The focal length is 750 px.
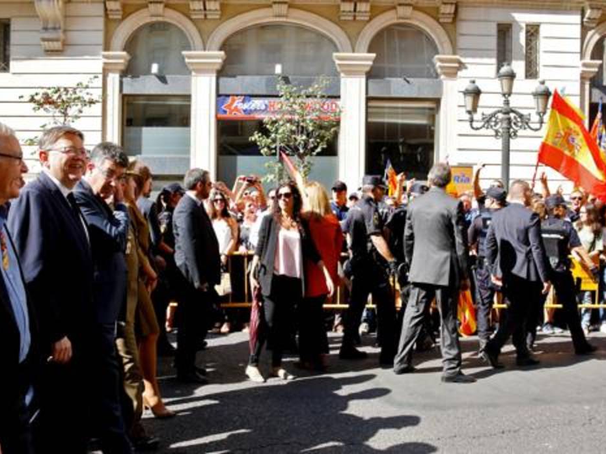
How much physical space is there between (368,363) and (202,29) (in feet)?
55.0

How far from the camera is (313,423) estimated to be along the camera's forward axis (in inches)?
230

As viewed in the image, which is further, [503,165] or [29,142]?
[29,142]

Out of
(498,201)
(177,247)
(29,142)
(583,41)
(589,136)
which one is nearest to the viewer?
(177,247)

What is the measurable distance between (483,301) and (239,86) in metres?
15.4

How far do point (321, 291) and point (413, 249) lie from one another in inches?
41.5

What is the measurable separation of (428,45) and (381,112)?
8.31 ft

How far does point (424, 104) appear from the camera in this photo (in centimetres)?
2344

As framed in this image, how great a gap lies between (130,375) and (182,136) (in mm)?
18666

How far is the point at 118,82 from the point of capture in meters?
22.6

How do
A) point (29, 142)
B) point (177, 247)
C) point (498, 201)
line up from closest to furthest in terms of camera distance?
point (177, 247) → point (498, 201) → point (29, 142)

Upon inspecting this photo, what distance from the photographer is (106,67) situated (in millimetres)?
22479

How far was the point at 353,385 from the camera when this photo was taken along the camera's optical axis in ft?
23.6

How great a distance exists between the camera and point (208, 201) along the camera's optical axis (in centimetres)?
1030

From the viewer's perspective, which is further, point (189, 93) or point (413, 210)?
point (189, 93)

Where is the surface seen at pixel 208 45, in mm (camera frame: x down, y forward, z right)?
(-5485, 22725, -2856)

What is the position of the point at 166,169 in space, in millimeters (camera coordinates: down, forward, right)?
(-1759, 22916, -4153)

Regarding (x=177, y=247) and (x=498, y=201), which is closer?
(x=177, y=247)

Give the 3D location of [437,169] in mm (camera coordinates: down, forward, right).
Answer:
(-592, 7739, 1378)

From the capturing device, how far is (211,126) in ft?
74.7

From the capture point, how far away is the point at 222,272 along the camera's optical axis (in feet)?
33.8

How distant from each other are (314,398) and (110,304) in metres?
2.60

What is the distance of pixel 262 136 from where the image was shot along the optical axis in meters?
21.6
